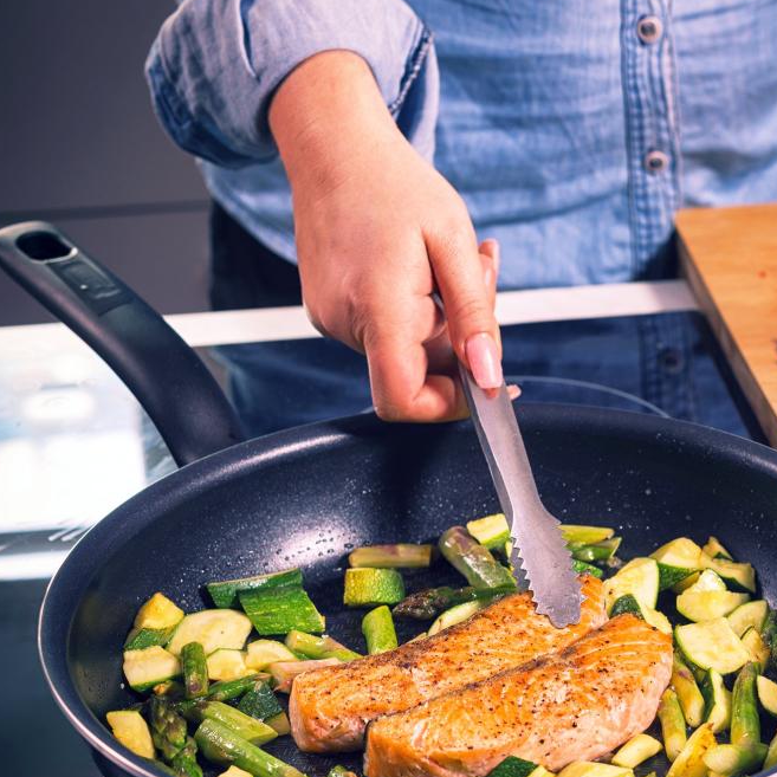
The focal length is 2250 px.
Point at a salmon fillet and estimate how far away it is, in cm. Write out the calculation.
Pixel: (428, 668)
Endpoints: (290, 725), (604, 599)
Apparent size = sqrt((604 - 290)**2 + (725 - 599)**2) = 338 px
Actual size ~ 10.7 cm
Distance = focal length * actual size / apparent size = 2250 * 10.7 / 338 = 71.2 cm
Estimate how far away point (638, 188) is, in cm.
107.5
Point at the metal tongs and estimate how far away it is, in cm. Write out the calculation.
Pixel: (522, 507)
Endpoints: (464, 366), (563, 625)
Apparent size = sqrt((563 - 464)**2 + (625 - 366)**2) = 277 px
Actual size ~ 8.9 cm
Distance = focal length * actual size / apparent size = 2250 * 8.9 / 277 = 72.3 cm
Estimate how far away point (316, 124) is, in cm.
81.3
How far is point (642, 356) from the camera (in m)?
0.945
